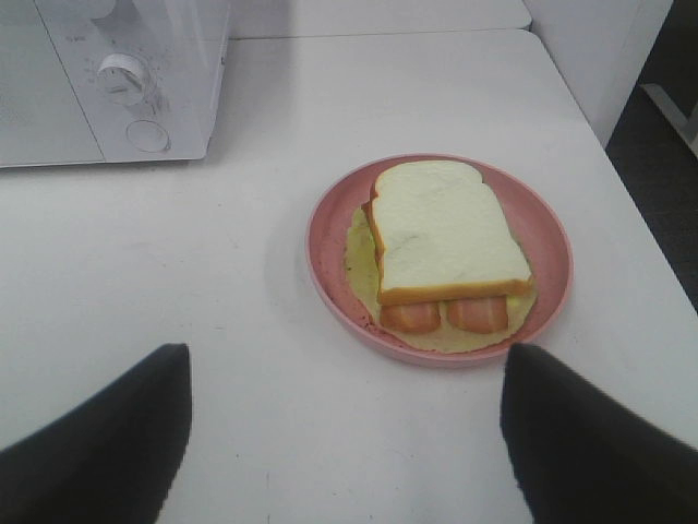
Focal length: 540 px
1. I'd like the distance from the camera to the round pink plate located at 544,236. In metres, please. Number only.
0.450
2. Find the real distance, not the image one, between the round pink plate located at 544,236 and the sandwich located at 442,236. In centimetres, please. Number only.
10.1
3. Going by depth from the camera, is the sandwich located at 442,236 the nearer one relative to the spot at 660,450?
Nope
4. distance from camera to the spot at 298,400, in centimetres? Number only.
37.3
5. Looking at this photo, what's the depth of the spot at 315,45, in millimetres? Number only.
680
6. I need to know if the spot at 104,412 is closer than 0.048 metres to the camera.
Nope
